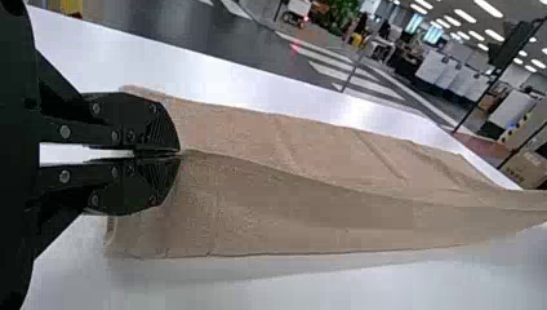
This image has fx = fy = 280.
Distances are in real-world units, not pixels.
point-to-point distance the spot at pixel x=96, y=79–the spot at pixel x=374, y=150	442 millimetres
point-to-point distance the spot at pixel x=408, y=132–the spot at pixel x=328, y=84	3770 millimetres
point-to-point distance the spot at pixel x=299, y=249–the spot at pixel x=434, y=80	8132 millimetres
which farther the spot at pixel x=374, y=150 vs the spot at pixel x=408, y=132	the spot at pixel x=408, y=132
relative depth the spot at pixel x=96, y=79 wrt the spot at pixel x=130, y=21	-2906 millimetres
